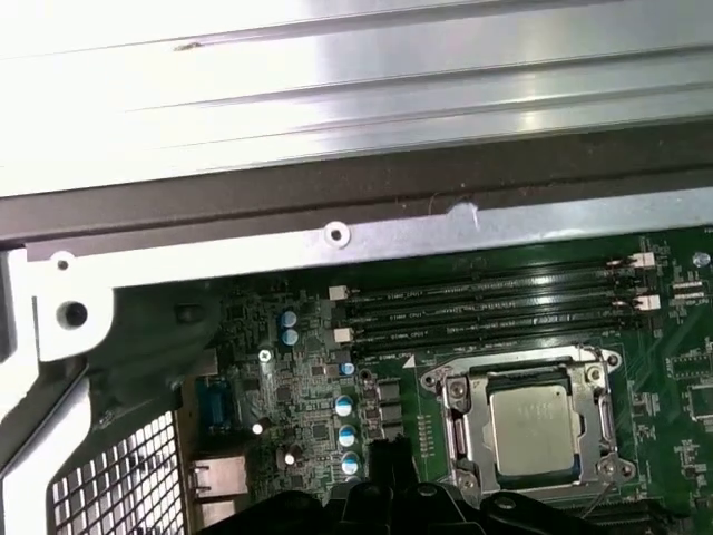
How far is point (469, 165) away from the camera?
7.8 cm

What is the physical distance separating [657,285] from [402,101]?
16.8 centimetres

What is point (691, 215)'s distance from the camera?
7.8cm

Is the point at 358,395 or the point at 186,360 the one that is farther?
the point at 358,395

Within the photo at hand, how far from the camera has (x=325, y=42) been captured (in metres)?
0.25

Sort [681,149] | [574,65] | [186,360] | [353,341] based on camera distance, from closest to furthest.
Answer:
[681,149]
[186,360]
[353,341]
[574,65]

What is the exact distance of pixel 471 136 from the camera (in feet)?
0.83

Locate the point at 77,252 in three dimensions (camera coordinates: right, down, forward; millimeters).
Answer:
(-50, -4, 80)

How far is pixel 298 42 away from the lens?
0.25 metres

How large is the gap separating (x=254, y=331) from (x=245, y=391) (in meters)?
0.03

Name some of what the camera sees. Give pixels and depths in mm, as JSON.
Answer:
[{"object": "cpu cover", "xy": [455, 424], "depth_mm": 220}]

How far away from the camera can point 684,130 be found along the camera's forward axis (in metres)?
0.08

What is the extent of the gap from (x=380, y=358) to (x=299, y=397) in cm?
4.6

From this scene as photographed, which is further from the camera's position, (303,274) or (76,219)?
(303,274)

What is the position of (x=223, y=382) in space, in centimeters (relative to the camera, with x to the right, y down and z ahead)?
(-6.7, 5.5, 22.4)

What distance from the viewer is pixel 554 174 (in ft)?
0.26

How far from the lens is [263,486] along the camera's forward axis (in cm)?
22.4

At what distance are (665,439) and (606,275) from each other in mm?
89
